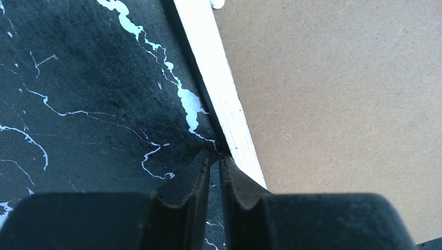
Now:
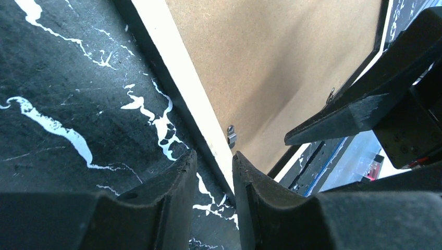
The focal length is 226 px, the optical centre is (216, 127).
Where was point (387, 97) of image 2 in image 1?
out of view
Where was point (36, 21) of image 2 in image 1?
[193, 130]
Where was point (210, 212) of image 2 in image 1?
out of view
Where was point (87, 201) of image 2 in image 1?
on the gripper
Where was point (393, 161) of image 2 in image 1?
out of view
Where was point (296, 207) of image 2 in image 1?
on the gripper
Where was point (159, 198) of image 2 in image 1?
on the gripper
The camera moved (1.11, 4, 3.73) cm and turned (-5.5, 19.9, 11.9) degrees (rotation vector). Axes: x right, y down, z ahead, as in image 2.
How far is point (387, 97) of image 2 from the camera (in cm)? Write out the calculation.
Same point in image 1: out of view, so can't triangulate
Depth ≈ 15.1 cm
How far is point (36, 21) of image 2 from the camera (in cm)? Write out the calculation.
Same point in image 1: (193, 130)
Lens distortion: small
Corrected for the turn = (193, 130) rotated by (5.5, -19.9, -11.9) degrees = (106, 121)
Parallax in y = 121 − 21 = 100 px
Pixels from centre = 121 − 127 = -6 px
Depth = (focal length × move down − pixels from centre × move ahead) ÷ parallax = (226 × 4 − (-6) × 3.73) ÷ 100 = (904 − (-22.38)) ÷ 100 = 926.38 ÷ 100 = 9.3 cm
